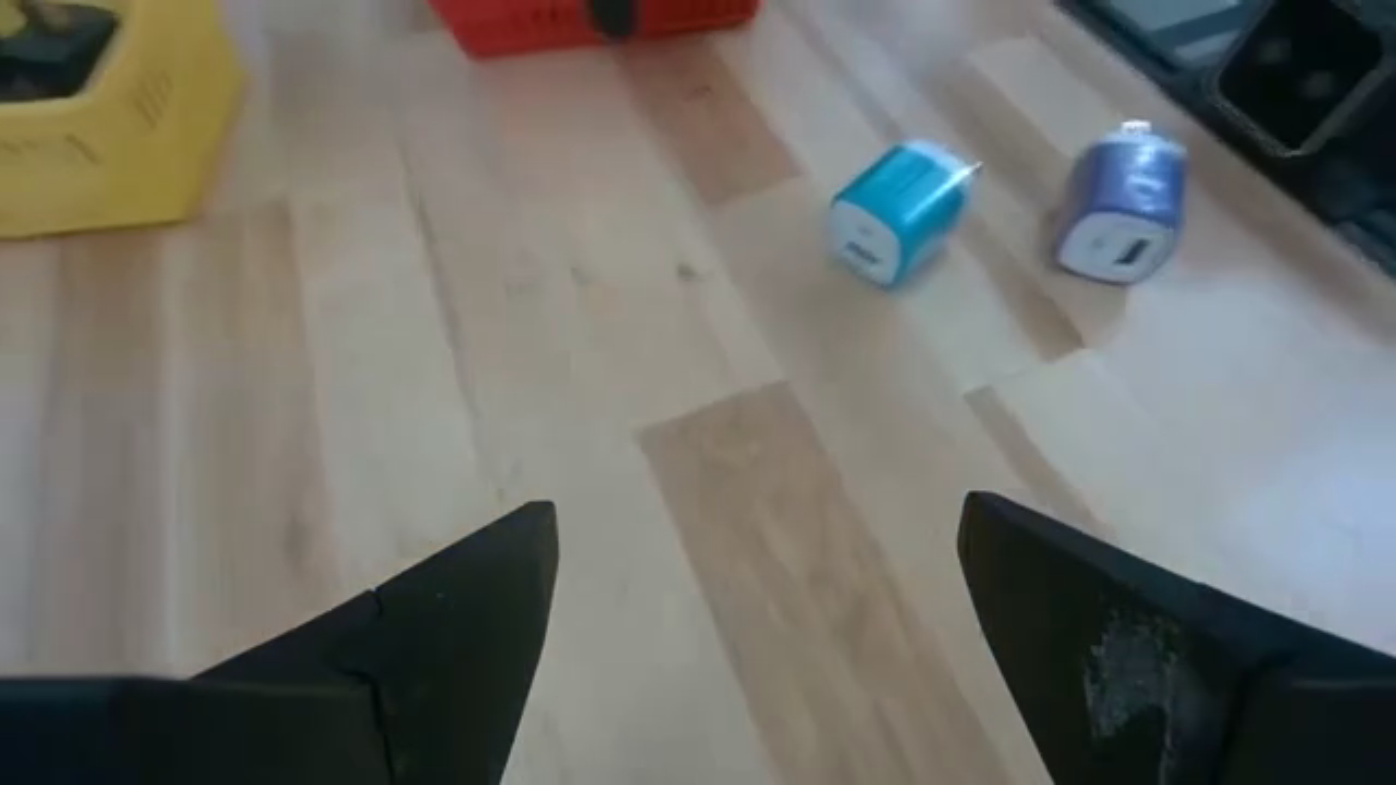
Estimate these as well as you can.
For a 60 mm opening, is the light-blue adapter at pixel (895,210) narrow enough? Yes
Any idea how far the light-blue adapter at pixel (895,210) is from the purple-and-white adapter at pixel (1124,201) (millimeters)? Approximately 65 mm
